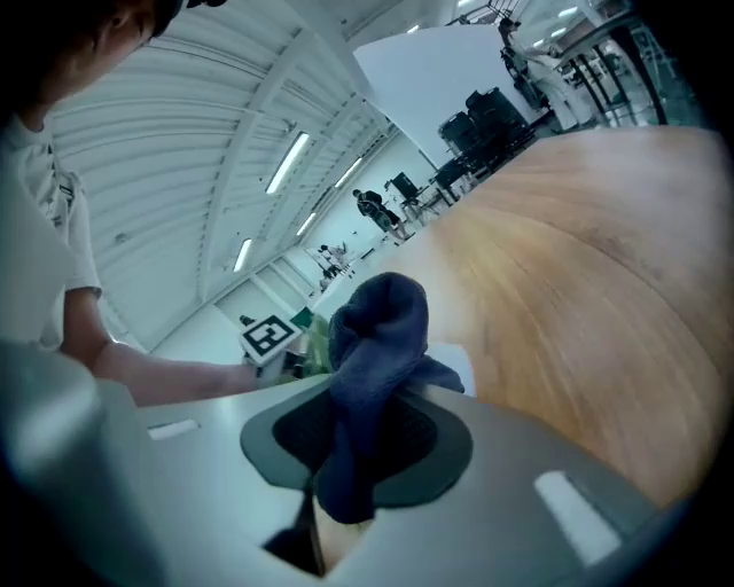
Input: How far back from the lens is point x=237, y=235 (cm)?
Output: 339 cm
Input: Which is at less depth: the cloth at x=373, y=343 or the pot at x=455, y=353?
Output: the cloth
Input: Report the point-to-point distance between point x=237, y=235 and the pot at x=455, y=353. Measure in cm.
Output: 460 cm
Input: How far apart, point to point, are point x=309, y=140 and the cloth at x=373, y=343 (cm)?
Output: 398 cm
Input: Please compute the straight-line distance between point x=295, y=255 and point x=364, y=197. Measure in cm.
Output: 399 cm
Input: Let me check the distance from point x=413, y=131 to point x=241, y=296. Measure in cm.
Output: 621 cm
